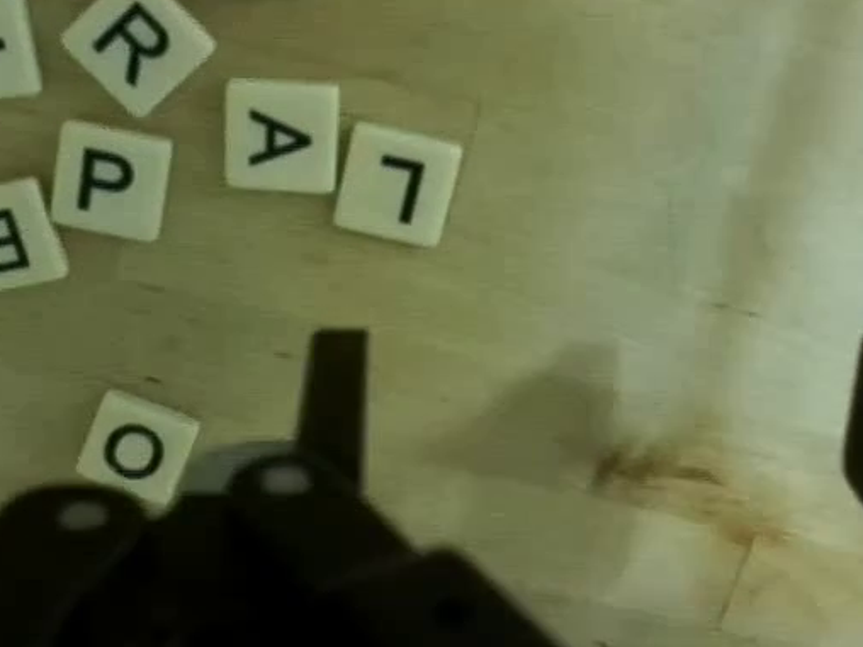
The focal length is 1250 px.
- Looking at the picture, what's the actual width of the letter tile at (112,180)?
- 1.9 centimetres
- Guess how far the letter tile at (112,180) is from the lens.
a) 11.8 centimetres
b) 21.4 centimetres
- b
